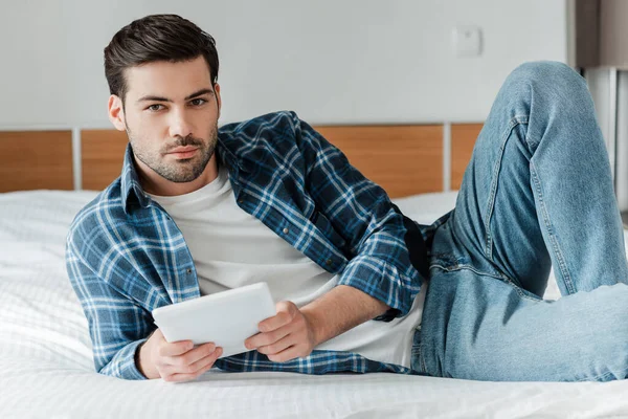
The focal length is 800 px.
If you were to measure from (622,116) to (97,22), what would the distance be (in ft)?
6.01

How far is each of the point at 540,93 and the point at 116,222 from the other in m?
0.71

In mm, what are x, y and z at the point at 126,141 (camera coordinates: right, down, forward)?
(-660, -237, 2818)

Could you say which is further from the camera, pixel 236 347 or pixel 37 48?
pixel 37 48

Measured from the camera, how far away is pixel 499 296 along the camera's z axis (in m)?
1.31

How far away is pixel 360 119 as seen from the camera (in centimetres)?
284

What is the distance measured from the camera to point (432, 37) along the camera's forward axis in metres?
2.80

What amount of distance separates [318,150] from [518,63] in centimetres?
155

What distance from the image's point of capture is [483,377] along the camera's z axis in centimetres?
122

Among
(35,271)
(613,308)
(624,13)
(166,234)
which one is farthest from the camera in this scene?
(624,13)

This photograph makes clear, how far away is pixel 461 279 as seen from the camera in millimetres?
1368

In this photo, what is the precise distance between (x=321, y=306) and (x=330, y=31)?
5.67 feet

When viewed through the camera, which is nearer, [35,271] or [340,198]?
[340,198]

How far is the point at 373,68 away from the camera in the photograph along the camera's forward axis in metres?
2.81

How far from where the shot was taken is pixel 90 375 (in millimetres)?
1204

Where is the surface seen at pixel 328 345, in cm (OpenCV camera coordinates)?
(2, 22, 131)

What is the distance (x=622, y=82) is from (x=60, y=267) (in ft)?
6.43

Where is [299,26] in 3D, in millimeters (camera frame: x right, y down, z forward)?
(-49, -632, 2775)

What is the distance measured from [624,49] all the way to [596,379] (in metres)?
1.74

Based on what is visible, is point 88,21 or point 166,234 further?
point 88,21

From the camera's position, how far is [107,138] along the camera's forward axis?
2805mm

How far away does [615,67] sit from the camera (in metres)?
2.63

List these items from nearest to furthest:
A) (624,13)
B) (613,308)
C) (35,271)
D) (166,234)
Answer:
(613,308), (166,234), (35,271), (624,13)
